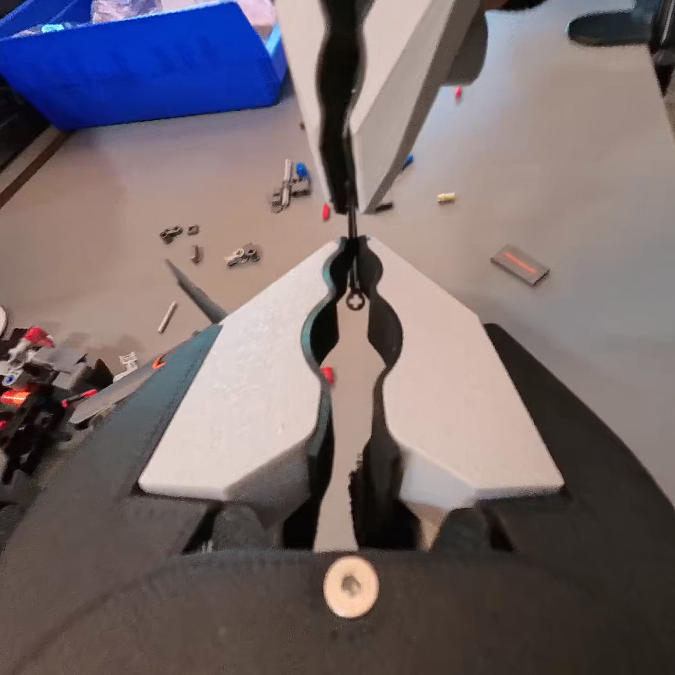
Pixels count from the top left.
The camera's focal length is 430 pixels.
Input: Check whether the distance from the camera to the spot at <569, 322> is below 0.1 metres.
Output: No
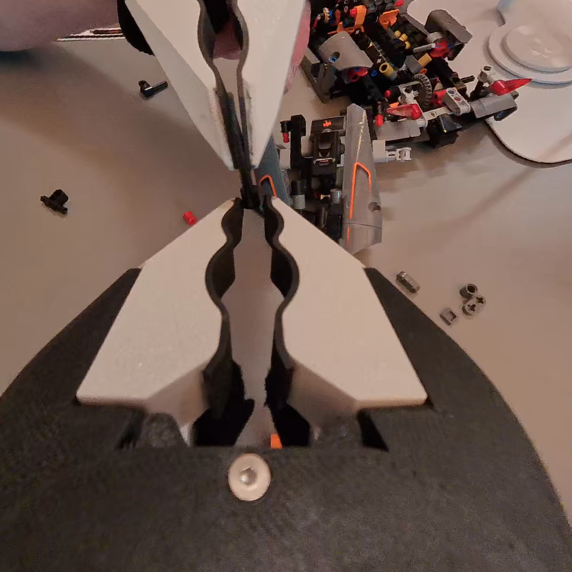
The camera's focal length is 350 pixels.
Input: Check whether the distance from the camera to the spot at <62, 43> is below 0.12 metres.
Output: No
